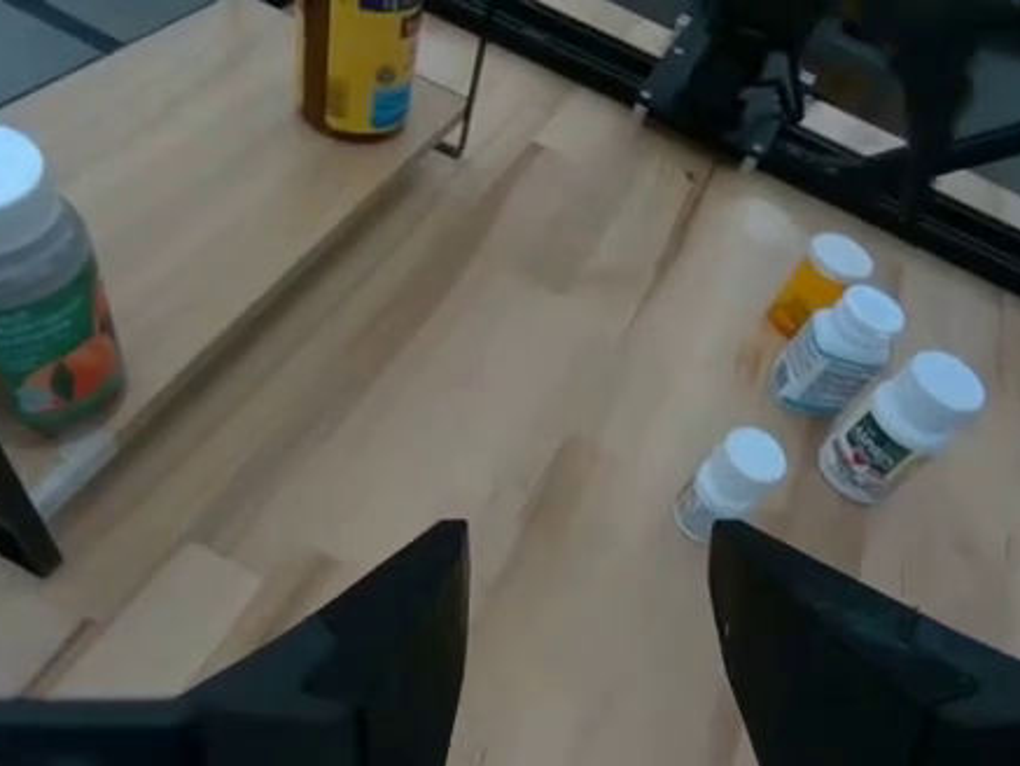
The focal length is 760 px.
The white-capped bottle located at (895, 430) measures 50 millimeters across.
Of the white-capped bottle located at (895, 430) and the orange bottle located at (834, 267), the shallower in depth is the white-capped bottle.
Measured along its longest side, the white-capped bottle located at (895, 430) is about 103 millimeters.
